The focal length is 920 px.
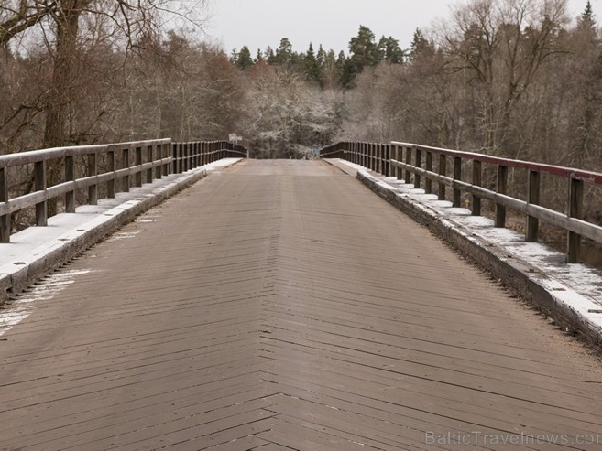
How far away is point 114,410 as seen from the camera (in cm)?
491

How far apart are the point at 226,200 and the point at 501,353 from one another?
1281 centimetres

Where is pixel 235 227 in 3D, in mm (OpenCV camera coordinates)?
(-965, 27, 13436)

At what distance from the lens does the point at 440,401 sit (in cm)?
512

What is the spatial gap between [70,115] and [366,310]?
20.6m

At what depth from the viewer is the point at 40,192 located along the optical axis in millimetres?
11879

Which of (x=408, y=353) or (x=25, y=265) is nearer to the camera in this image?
(x=408, y=353)

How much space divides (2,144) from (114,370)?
1770 cm

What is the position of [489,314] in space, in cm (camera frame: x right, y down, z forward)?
(159, 75, 777)

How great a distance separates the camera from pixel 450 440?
4.48 meters

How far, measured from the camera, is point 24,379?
562 centimetres

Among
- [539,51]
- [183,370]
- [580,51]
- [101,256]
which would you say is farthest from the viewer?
[580,51]

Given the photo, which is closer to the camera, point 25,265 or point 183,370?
point 183,370

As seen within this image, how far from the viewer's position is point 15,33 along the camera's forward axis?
69.2 feet

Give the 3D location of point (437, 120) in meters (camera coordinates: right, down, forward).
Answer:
(9.82, -7.58, 66.23)

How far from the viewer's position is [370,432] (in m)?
4.53

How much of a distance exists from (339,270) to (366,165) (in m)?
24.0

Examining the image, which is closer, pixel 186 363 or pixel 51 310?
pixel 186 363

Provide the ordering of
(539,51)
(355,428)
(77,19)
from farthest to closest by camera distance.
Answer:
(539,51) > (77,19) > (355,428)

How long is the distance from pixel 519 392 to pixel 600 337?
138 cm

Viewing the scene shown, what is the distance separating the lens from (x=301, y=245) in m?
11.2

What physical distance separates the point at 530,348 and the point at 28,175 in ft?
68.2

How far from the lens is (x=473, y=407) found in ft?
16.5
